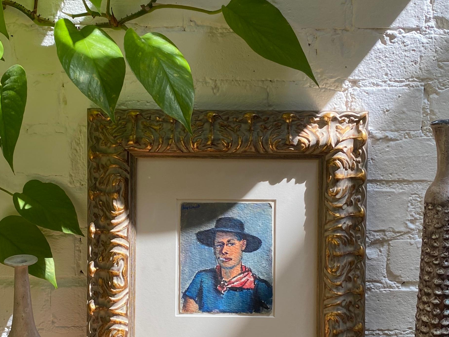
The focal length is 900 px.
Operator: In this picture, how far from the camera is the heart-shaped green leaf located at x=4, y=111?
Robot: 102.0 centimetres
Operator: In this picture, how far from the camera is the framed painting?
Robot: 119.6 centimetres
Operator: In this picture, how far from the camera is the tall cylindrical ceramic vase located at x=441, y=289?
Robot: 108.8 centimetres
